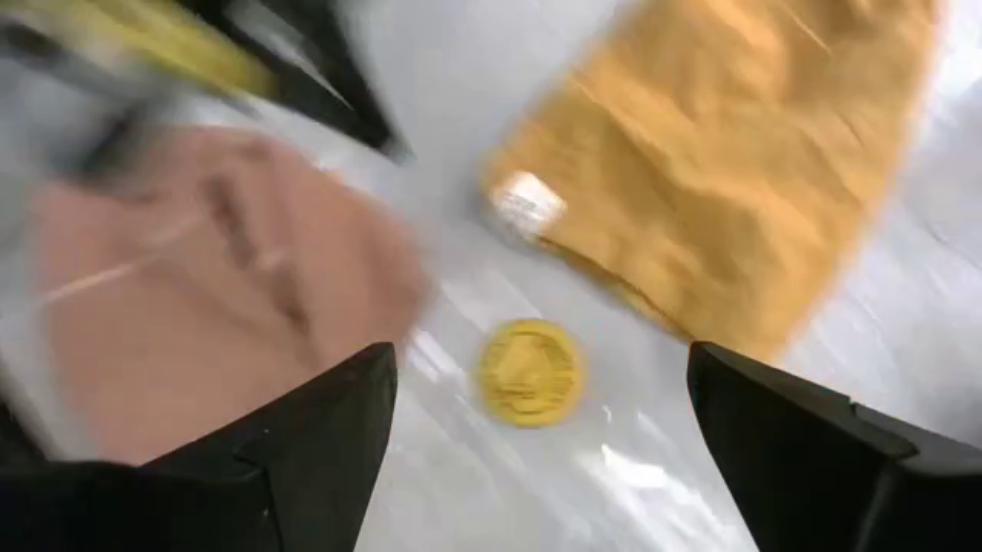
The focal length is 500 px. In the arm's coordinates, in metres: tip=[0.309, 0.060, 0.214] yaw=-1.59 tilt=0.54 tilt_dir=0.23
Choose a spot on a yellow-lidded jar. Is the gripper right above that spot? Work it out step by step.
Yellow-lidded jar: pixel (530, 371)
Where the gripper would land: (565, 359)
Error right in the picture ≈ -0.024 m
Error up in the picture ≈ -0.008 m
Picture right, in the arm's axes = (cos(yaw), sin(yaw)) = (cos(-1.59), sin(-1.59)) = (-0.019, -1.000)
Picture up, in the arm's axes = (-sin(yaw), cos(yaw)) = (1.000, -0.019)
Move = error right · picture right + error up · picture up = -0.024 · (-0.019, -1.000) + (-0.008) · (1.000, -0.019) = (-0.008, 0.024) m
Goal = tip + move = (0.309, 0.060) + (-0.008, 0.024) = (0.301, 0.084) m
Distance to move = √((-0.008)² + 0.024²) = 0.025 m
Lined up (within 0.02 m)? 0.025 ≥ 0.02, so no
